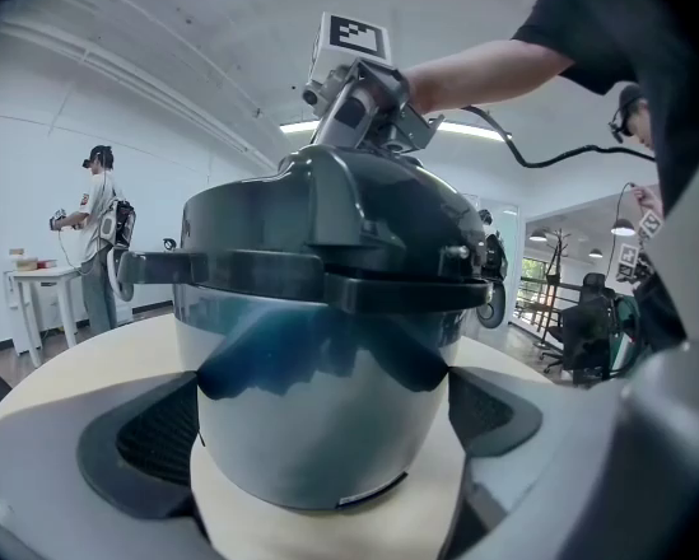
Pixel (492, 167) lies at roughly 3.08 m from the camera.
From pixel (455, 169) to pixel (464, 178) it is 0.24 m.
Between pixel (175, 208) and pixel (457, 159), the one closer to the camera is pixel (175, 208).
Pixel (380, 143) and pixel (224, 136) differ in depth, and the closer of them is pixel (380, 143).
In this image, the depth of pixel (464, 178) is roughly 3.24 m.
